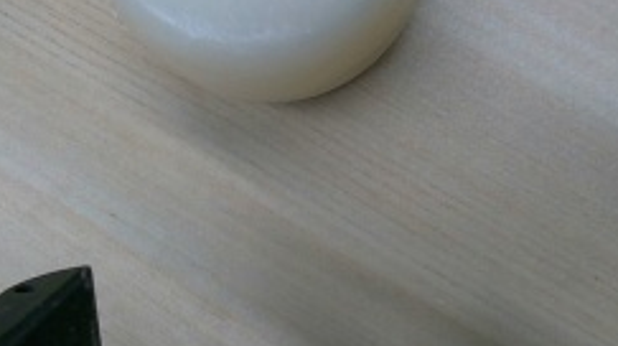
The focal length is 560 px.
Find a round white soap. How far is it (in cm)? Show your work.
Location: (270, 21)
Endpoints: (133, 24), (403, 24)
Apparent size = 403 - 133 = 270 px
Actual size ≈ 5.0 cm
Depth = focal length × actual size / apparent size = 560 × 5.0 / 270 = 10.4 cm
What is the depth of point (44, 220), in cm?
14.0
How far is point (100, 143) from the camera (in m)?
0.14
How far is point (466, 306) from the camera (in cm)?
13.0
